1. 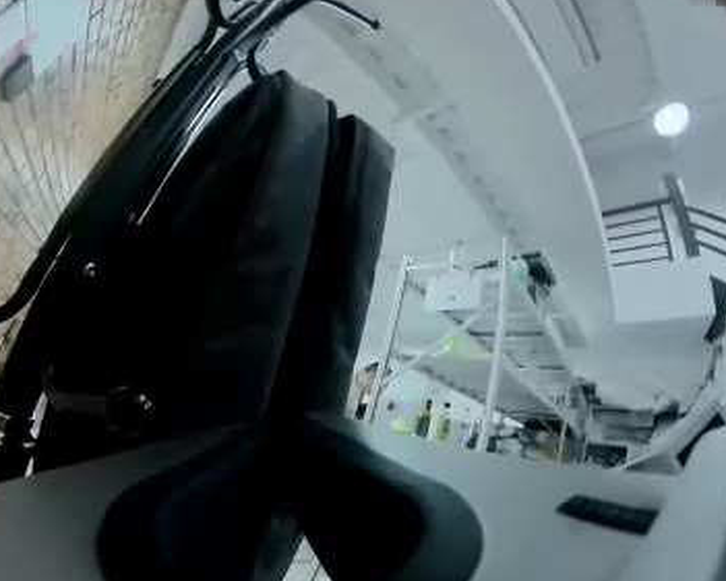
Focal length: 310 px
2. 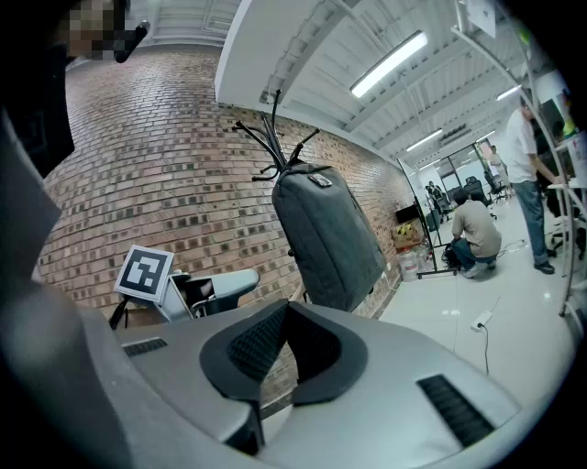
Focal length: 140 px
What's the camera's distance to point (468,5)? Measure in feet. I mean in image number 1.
Somewhere near 3.9 feet.
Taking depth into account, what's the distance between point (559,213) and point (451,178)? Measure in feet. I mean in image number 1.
Just about 3.1 feet.
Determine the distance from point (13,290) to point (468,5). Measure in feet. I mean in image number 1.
They're about 8.7 feet apart.
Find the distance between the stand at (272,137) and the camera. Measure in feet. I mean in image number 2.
The camera is 1.7 feet from the stand at (272,137).
